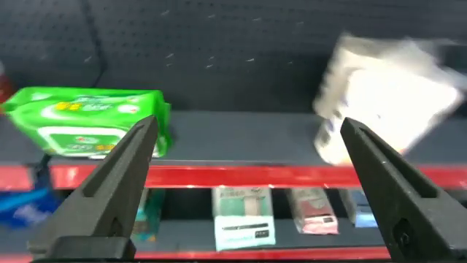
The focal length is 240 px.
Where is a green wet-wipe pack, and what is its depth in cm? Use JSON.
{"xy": [76, 120], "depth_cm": 31.7}
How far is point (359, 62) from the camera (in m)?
0.402
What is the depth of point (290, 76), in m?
0.606
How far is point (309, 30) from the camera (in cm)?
55.7
